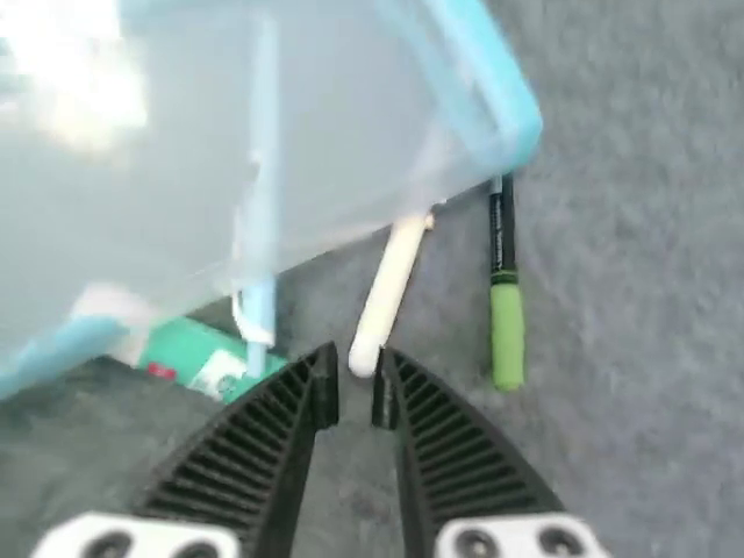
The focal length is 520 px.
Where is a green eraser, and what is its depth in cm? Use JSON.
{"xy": [200, 362], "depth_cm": 17.1}
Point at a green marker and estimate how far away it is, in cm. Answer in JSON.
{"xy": [502, 292], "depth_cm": 20.9}
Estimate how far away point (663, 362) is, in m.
0.240
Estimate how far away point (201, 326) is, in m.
0.175
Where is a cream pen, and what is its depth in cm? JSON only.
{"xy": [390, 285], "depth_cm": 19.8}
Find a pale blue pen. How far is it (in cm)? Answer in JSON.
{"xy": [264, 174], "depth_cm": 19.6}
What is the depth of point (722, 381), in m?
0.248
